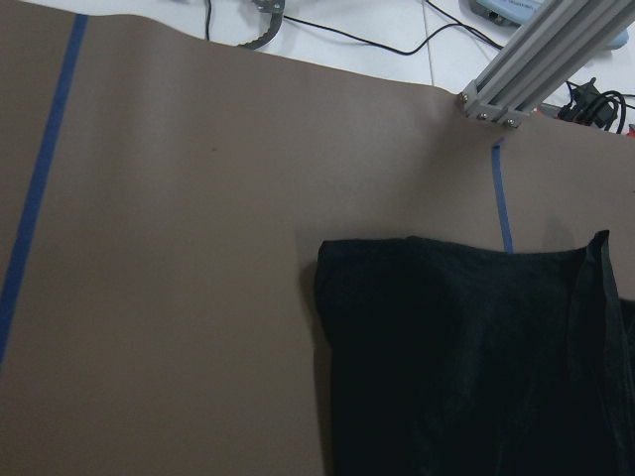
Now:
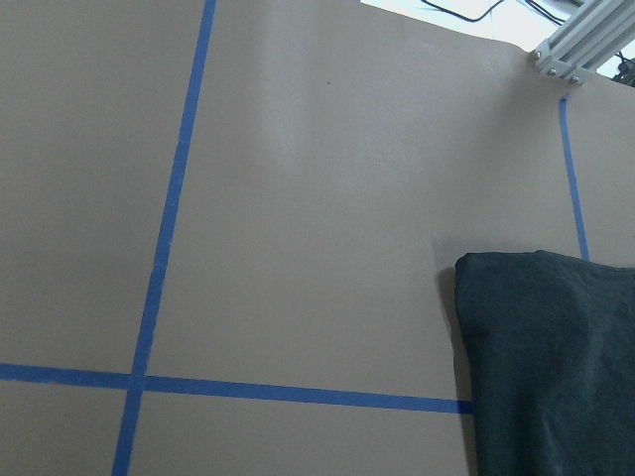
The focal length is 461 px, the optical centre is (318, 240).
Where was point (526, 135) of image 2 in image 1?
[452, 192]
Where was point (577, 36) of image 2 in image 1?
[504, 78]
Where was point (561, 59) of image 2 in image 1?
[490, 102]
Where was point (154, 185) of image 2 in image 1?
out of view
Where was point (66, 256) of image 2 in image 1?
out of view
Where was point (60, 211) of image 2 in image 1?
out of view
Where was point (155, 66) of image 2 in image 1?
out of view
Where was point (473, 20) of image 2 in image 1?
[406, 53]
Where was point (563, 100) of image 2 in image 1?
[496, 147]
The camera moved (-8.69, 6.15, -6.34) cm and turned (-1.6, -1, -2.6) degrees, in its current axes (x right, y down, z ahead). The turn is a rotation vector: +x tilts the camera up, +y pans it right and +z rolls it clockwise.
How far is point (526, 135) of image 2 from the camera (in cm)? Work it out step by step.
Match in image 1: (452, 192)
Lens distortion: small
Without the rotation = (452, 192) rotated by (1.6, 1, 2.6) degrees = (464, 185)
Parallax in x = 464 − 526 = -62 px
Pixels from centre = 464 − 318 = 146 px
Depth = (focal length × move right − pixels from centre × move ahead) ÷ parallax = (461 × (-8.69) − 146 × (-6.34)) ÷ (-62) = (-4006.09 − (-925.64)) ÷ (-62) = -3080.45 ÷ (-62) = 49.7 cm
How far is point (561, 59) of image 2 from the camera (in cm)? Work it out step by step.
Match in image 1: (490, 102)
Lens distortion: small
Without the rotation = (490, 102) rotated by (1.6, 1, 2.6) degrees = (507, 95)
Parallax in x = 507 − 561 = -54 px
Pixels from centre = 507 − 318 = 189 px
Depth = (focal length × move right − pixels from centre × move ahead) ÷ parallax = (461 × (-8.69) − 189 × (-6.34)) ÷ (-54) = (-4006.09 − (-1198.26)) ÷ (-54) = -2807.83 ÷ (-54) = 52.0 cm
